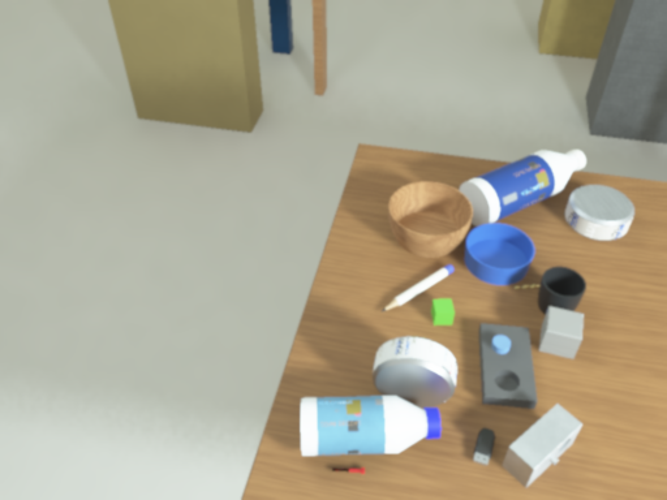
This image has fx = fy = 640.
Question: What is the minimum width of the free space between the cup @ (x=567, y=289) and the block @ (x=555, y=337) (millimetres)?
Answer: 12

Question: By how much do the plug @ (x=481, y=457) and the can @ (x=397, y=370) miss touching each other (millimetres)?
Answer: 44

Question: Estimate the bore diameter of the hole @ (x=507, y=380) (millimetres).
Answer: 28

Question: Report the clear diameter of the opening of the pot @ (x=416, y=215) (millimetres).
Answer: 107

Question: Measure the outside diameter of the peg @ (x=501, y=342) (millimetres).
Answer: 20

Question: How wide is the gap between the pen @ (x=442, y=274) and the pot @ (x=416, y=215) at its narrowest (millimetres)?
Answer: 19

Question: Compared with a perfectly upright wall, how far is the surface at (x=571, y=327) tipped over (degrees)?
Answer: 90

